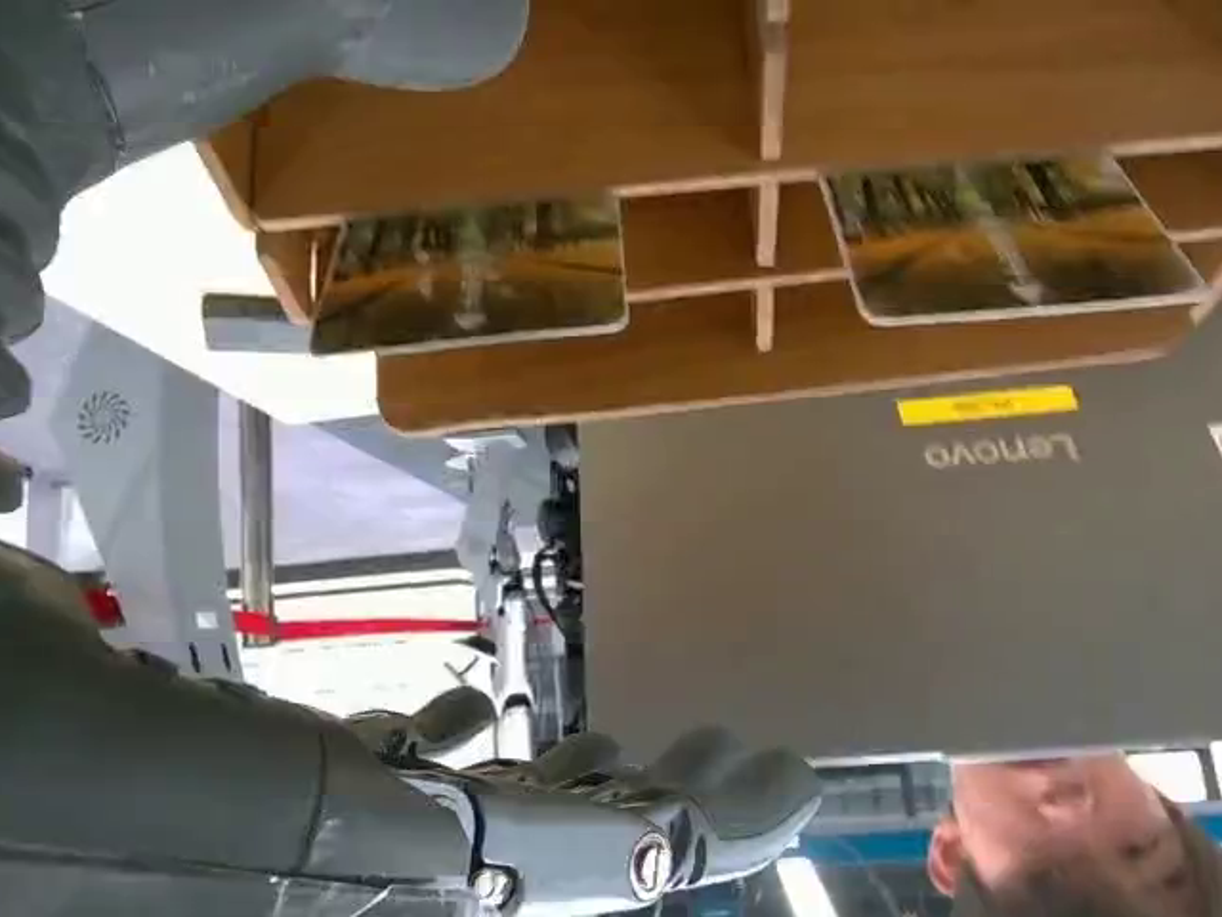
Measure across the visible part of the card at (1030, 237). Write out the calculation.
Physical size ≈ 5.7 cm
Endpoints: (844, 252), (1162, 228)
Size in the image = √((1162 − 844)² + (252 − 228)²) = 319 px
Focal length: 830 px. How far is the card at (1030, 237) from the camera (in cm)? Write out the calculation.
Distance = focal length × physical size / size in the image = 830 × 5.7 / 319 = 14.8 cm
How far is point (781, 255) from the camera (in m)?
0.18
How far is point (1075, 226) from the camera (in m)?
0.15
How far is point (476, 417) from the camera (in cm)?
21.4
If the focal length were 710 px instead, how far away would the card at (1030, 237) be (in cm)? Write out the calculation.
Distance = focal length × physical size / size in the image = 710 × 5.7 / 319 = 12.7 cm
